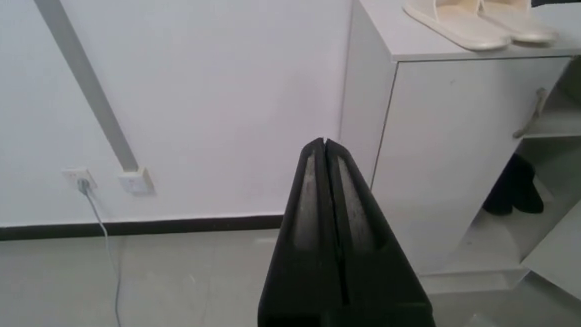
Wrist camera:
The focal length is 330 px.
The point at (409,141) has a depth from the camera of 48.6 cm.
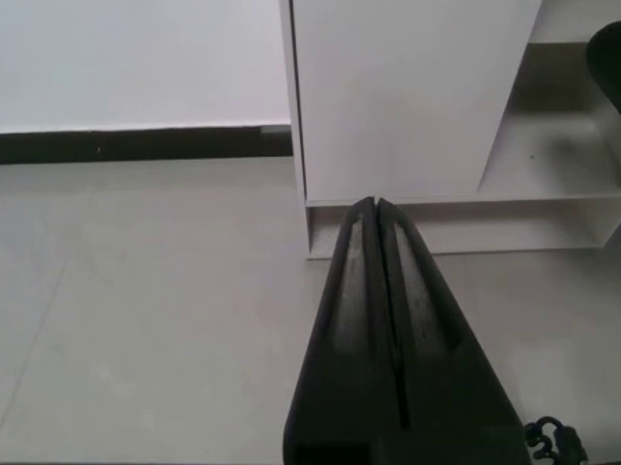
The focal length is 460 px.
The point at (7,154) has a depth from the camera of 83.6 cm.
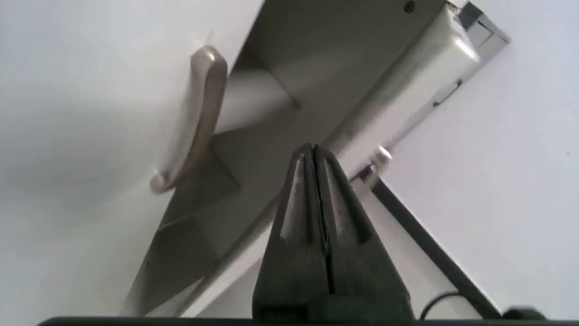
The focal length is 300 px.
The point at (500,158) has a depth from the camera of 70.7 cm.
